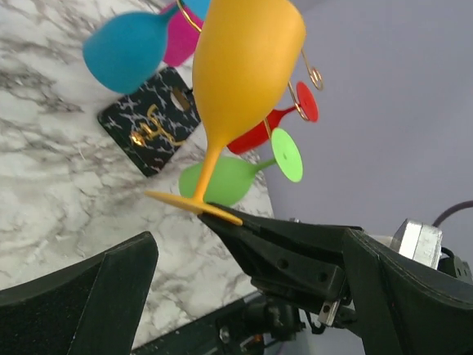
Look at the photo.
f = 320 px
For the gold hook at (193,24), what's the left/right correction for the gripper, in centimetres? left: 6.8
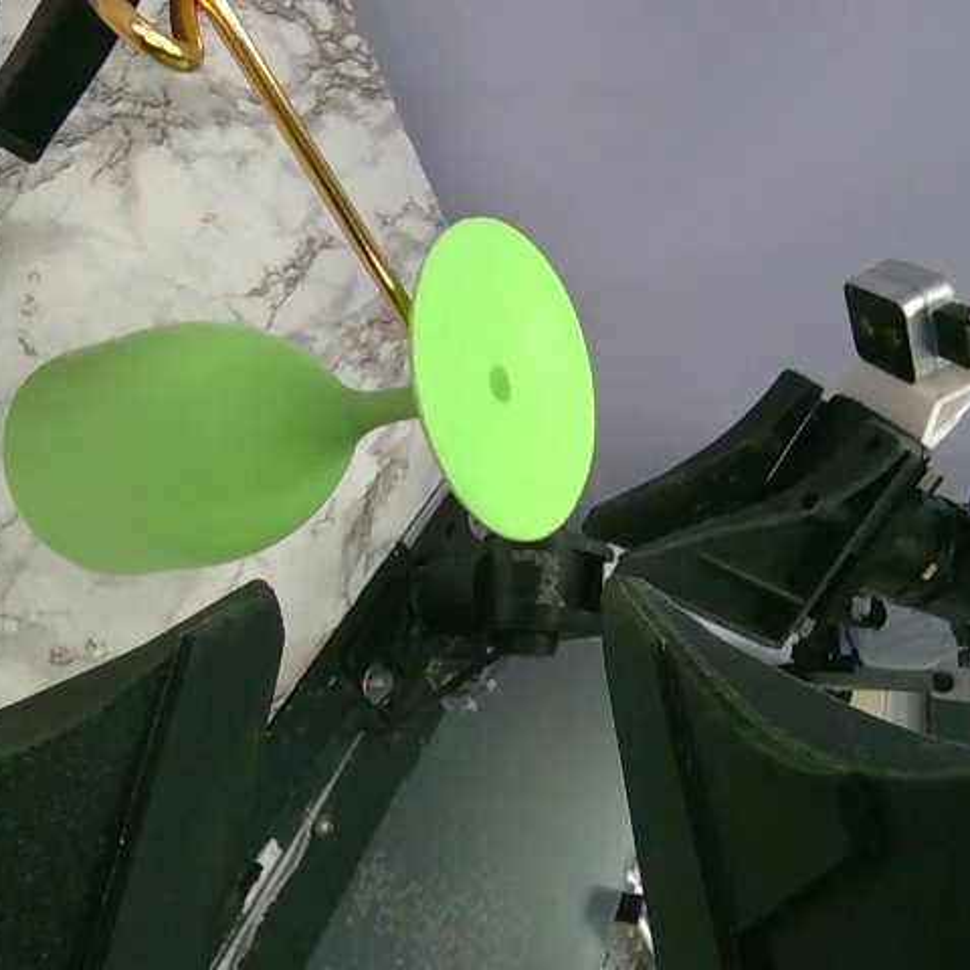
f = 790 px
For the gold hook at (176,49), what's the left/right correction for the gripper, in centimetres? left: 3.9
